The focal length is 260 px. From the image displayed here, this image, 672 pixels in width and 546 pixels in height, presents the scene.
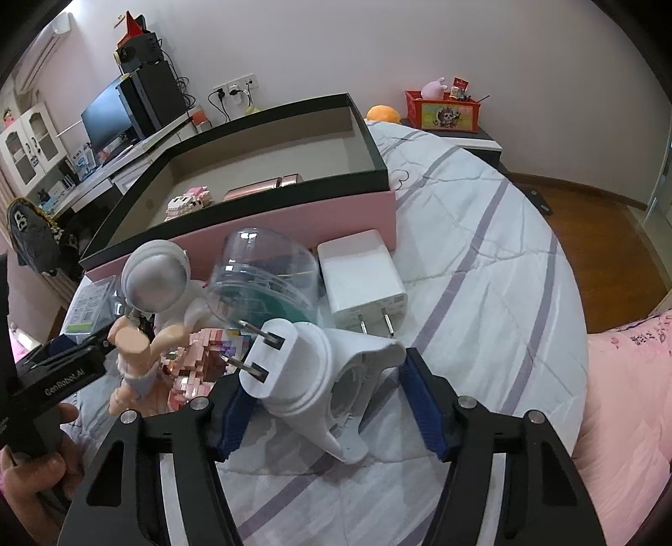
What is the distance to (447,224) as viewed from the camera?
169 millimetres

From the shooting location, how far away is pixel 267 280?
102mm

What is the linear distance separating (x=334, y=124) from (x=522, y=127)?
1.488 m

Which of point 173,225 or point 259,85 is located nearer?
point 173,225

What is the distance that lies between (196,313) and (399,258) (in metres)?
0.129

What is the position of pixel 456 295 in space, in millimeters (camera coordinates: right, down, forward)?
(71, 4, 136)

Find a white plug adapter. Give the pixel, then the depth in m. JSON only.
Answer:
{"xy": [303, 370], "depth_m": 0.080}

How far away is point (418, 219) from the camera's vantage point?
177 millimetres

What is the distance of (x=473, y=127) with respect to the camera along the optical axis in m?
0.901

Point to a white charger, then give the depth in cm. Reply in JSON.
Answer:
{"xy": [361, 281], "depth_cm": 13.1}

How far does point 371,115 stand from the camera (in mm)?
907

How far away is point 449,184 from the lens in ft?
0.648

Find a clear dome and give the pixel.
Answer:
(265,273)

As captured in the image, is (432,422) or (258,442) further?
(258,442)

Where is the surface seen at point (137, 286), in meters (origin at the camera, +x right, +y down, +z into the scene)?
(-0.111, -0.001, 0.118)

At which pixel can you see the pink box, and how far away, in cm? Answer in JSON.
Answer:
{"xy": [294, 210], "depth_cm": 13.9}

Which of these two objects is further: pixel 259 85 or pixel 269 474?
pixel 259 85

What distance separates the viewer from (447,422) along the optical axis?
0.065 metres

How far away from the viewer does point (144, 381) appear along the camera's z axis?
0.094 meters

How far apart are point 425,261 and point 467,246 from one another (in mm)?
34

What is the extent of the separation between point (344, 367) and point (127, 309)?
158 mm
